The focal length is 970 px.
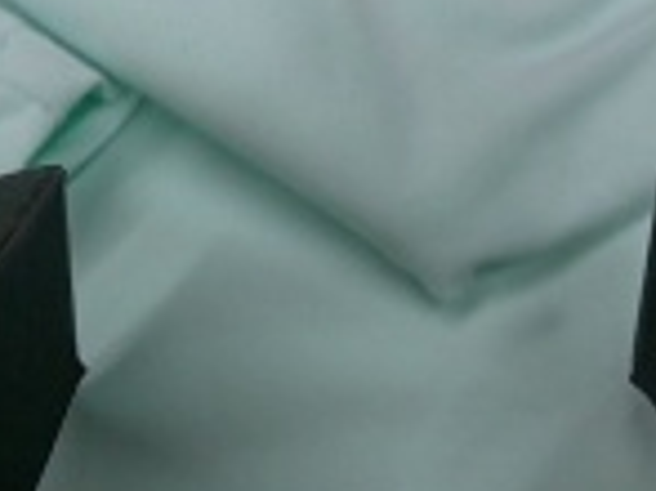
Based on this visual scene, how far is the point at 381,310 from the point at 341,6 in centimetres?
3.7

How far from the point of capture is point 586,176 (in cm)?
10.4

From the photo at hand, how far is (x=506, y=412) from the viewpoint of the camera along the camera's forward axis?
0.093 meters

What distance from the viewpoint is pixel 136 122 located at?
104 mm

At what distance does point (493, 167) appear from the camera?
0.103m

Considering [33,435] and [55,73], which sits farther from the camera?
[55,73]

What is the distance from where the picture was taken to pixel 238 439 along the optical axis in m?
0.090

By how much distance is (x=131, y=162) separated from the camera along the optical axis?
10.1cm

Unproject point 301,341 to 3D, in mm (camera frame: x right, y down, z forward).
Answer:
(-3, 9, 93)

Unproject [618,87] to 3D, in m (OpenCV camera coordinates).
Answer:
(0.032, -0.018, 0.110)

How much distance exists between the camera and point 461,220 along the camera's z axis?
0.100 m

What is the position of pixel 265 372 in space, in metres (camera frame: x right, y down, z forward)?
(-0.006, 0.012, 0.092)

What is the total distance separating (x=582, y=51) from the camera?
0.368 feet

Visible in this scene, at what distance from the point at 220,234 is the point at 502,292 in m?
0.029

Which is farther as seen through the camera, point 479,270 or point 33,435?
point 479,270

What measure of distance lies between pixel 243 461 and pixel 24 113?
0.044 metres

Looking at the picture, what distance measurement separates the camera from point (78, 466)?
3.50 inches

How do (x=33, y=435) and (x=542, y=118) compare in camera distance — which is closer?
(x=33, y=435)

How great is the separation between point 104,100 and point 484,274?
45 mm
